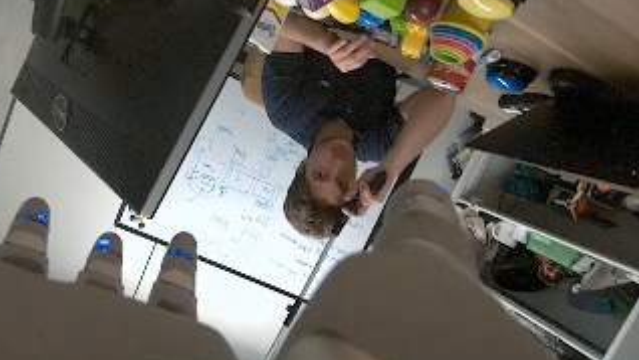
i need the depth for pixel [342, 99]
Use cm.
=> 139.1 centimetres
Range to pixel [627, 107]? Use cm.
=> 89.1 centimetres
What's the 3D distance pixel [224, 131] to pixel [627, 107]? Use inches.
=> 52.1 inches
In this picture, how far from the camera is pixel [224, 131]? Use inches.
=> 74.0 inches
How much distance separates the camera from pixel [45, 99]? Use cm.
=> 75.8 centimetres
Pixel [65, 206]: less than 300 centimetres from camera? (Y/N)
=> Y
